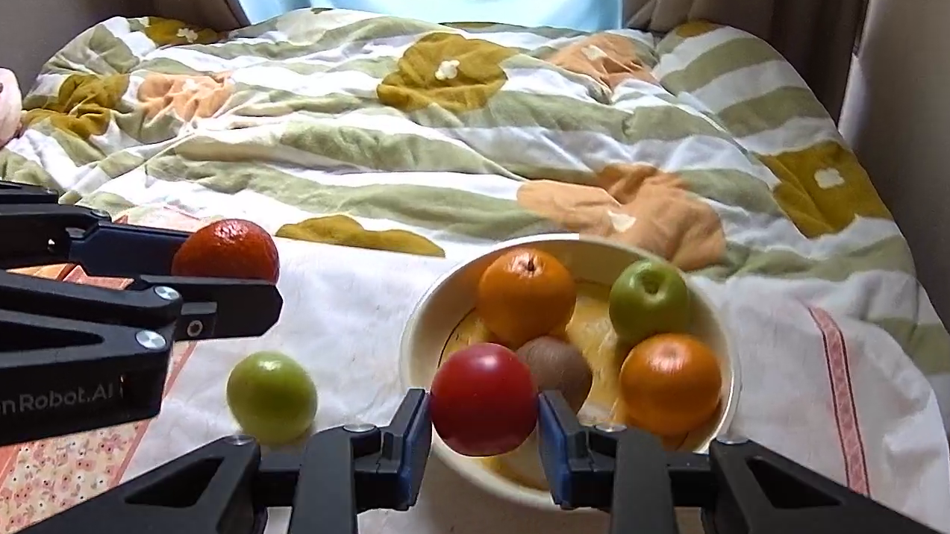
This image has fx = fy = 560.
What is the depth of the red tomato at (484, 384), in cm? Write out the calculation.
Physical size ≈ 2.9 cm
Endpoints: (484, 343), (484, 455)
Apparent size = 455 - 343 = 112 px
Distance from the camera = focal length · physical size / apparent size = 560 · 2.9 / 112 = 14.5 cm
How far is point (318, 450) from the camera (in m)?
0.089
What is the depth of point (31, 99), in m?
0.975
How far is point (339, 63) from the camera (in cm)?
105.7
